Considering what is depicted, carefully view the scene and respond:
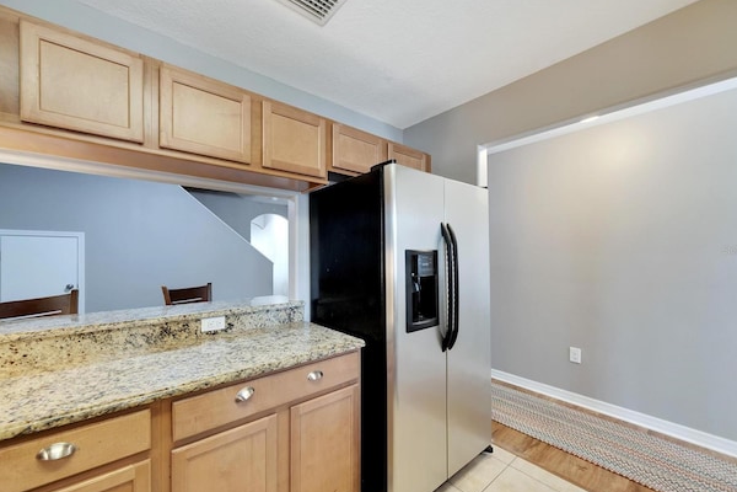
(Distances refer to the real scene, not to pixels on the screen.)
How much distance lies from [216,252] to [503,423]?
106 inches

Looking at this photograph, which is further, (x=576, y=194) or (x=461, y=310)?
(x=576, y=194)

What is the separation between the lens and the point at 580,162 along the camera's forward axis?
2.62m

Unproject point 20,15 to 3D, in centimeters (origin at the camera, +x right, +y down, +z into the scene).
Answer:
(-128, -84, 112)

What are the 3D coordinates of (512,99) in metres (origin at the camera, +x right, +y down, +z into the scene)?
(1.02, -1.03, 2.08)

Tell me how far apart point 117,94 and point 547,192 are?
10.4 feet

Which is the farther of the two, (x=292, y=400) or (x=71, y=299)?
(x=71, y=299)

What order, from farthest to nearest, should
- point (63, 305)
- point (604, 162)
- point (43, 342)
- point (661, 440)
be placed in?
point (604, 162)
point (661, 440)
point (63, 305)
point (43, 342)

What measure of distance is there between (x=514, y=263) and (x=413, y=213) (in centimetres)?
196

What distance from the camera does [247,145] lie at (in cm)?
161

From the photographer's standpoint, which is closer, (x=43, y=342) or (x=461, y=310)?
(x=43, y=342)

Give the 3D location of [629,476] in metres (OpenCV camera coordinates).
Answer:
(1.57, 1.39, 1.74)

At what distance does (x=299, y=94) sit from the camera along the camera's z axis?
217cm

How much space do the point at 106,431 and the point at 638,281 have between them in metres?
3.28

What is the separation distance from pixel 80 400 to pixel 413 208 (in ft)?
4.89

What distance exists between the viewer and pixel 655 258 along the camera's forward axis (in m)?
2.24

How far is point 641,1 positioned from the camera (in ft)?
4.62

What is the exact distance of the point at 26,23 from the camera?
113 centimetres

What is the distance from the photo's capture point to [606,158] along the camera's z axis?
248 centimetres

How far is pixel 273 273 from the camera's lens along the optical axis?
2338 millimetres

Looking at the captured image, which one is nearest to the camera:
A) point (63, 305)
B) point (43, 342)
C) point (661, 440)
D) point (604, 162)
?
point (43, 342)

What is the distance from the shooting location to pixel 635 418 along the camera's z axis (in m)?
2.26

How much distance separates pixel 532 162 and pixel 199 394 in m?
3.21
